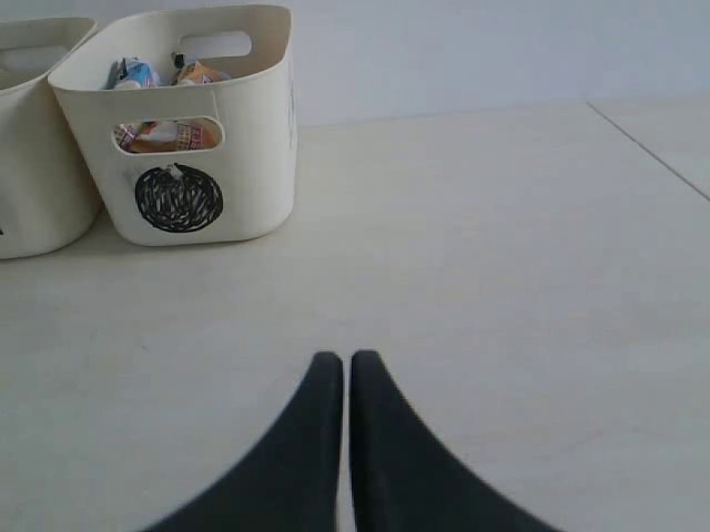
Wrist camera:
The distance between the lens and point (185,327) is 15.3 in.
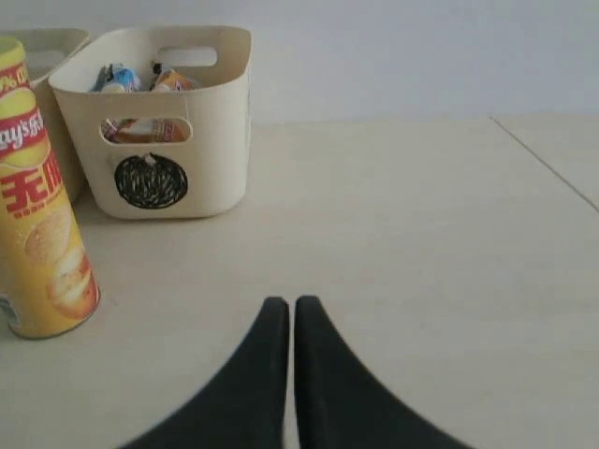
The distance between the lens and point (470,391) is 12.1 in.
